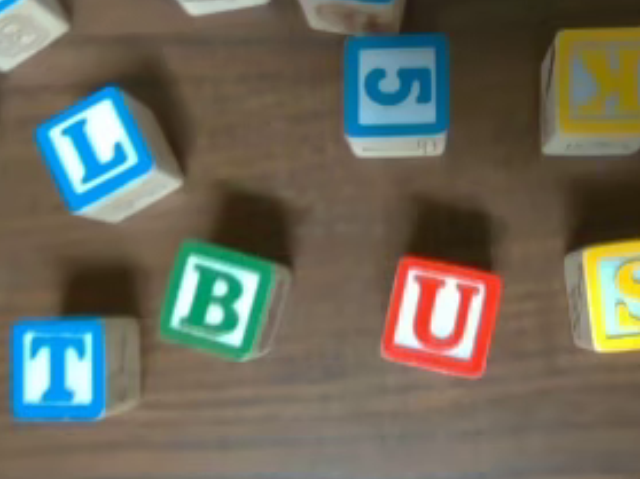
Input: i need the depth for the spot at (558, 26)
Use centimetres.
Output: The spot at (558, 26) sits about 24.4 centimetres away.
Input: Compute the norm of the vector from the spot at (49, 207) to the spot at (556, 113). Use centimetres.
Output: 17.1 centimetres
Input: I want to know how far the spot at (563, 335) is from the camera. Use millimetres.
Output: I'd say 235 millimetres.
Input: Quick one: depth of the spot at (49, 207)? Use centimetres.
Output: The spot at (49, 207) sits about 26.4 centimetres away.
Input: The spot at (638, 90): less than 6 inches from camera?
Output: no
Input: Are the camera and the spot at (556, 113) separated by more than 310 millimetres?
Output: no
